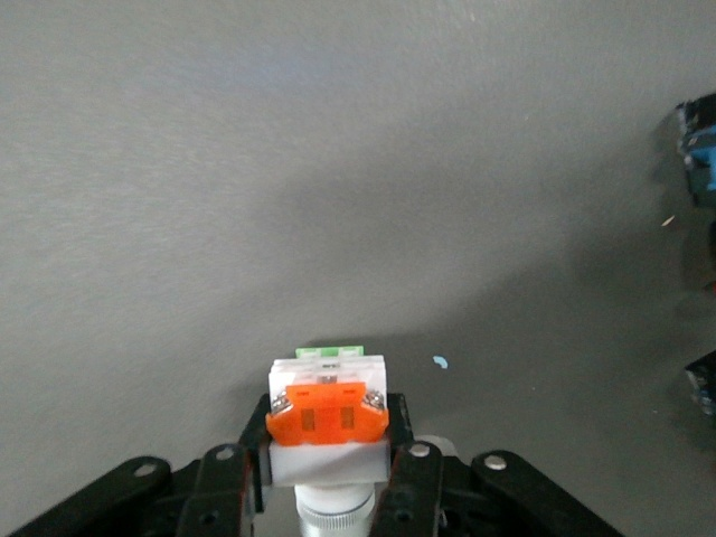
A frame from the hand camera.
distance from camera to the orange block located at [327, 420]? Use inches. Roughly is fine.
roughly 5 inches
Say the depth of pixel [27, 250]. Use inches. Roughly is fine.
roughly 6 inches
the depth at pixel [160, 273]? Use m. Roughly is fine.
roughly 0.16 metres
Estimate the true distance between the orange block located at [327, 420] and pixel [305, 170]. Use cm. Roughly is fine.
roughly 9 centimetres
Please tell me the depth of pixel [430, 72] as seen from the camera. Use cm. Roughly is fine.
roughly 15 centimetres
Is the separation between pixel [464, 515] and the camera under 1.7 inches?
no
